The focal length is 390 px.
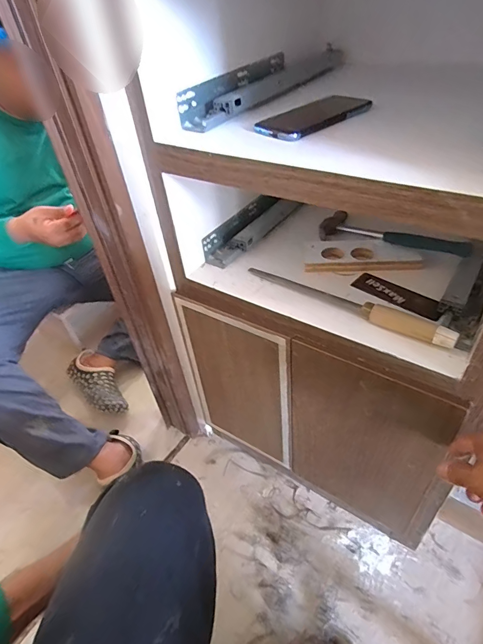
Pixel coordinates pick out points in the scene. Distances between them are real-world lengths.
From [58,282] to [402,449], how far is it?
2.938ft

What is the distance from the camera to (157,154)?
19.83 inches

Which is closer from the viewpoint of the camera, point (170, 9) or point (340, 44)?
point (170, 9)

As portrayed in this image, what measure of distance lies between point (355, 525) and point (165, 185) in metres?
0.751

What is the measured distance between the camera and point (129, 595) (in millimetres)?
368

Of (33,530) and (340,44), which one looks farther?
(33,530)

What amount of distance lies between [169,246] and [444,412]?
453 mm

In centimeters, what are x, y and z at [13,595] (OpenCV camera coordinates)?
(-25.3, 30.3, 43.0)

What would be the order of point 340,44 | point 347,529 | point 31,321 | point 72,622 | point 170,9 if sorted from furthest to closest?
point 31,321
point 347,529
point 340,44
point 170,9
point 72,622

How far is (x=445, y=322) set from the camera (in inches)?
20.05

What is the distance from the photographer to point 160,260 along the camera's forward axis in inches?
25.31

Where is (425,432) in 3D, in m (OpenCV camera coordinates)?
(0.238, 0.143, 0.503)

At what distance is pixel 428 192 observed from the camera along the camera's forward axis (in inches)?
13.72

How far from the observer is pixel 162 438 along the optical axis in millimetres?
997

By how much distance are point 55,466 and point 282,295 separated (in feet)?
2.133

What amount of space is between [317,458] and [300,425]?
0.326ft

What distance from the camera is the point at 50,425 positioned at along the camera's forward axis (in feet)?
2.828

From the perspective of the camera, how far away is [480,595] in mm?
713

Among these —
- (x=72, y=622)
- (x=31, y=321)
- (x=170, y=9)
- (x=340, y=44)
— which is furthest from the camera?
(x=31, y=321)

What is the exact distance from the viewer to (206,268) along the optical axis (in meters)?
0.656

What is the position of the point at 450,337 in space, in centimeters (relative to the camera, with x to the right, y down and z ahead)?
(25.2, 1.9, 46.7)

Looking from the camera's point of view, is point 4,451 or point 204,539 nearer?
point 204,539

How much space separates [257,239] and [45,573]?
556 millimetres
